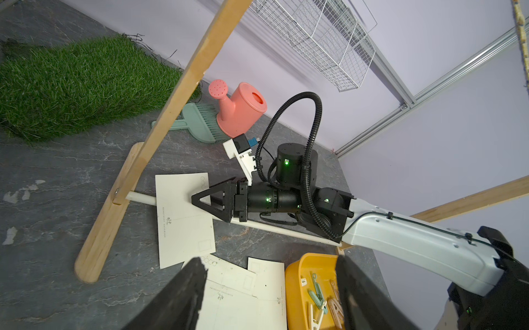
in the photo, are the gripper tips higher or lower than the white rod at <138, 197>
The gripper tips are lower in the photo.
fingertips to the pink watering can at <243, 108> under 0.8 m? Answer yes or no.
Yes.
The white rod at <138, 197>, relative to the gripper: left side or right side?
Pretty sure it's left.
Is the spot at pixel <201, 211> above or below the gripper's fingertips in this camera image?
In the camera image, the spot at pixel <201, 211> is above the gripper's fingertips.
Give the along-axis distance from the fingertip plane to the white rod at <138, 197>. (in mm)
Looks like 184 mm.
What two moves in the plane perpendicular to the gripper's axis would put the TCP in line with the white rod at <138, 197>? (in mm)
Shift 209 mm to the left and 97 mm down.
